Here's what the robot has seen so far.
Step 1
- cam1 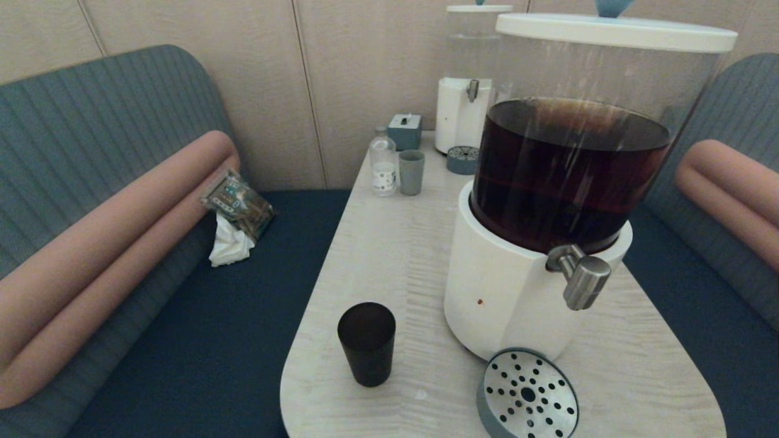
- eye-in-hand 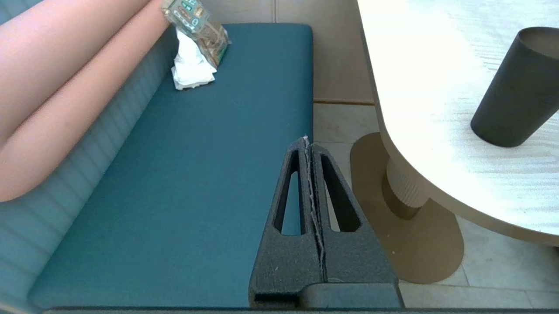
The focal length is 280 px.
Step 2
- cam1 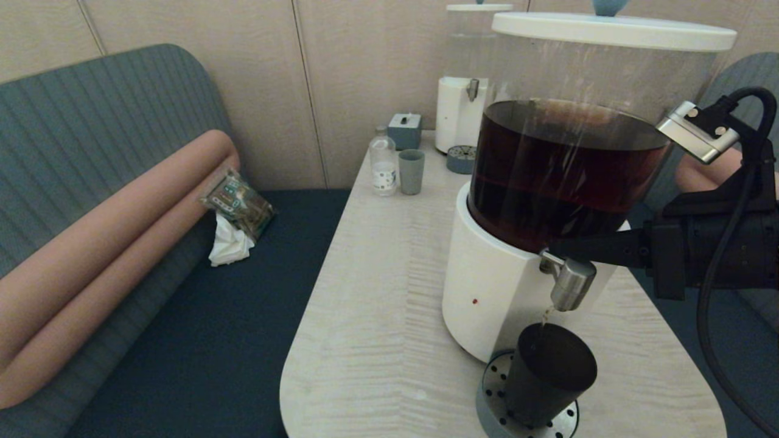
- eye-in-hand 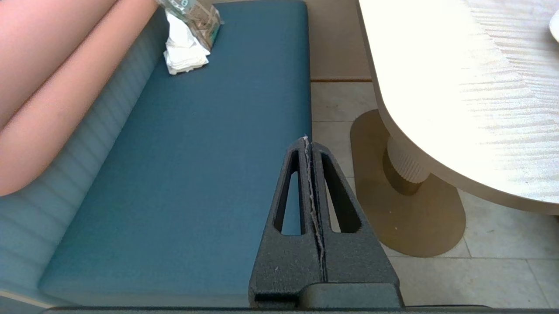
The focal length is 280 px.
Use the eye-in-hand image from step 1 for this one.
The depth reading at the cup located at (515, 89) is 30 cm.
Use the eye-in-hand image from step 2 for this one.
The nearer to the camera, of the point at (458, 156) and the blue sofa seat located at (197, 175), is the point at (458, 156).
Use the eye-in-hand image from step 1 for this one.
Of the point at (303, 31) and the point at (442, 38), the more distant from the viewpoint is the point at (303, 31).
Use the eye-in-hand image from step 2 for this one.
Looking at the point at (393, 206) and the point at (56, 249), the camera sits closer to the point at (56, 249).
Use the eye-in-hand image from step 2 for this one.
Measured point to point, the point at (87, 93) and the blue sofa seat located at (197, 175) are 29 cm apart.
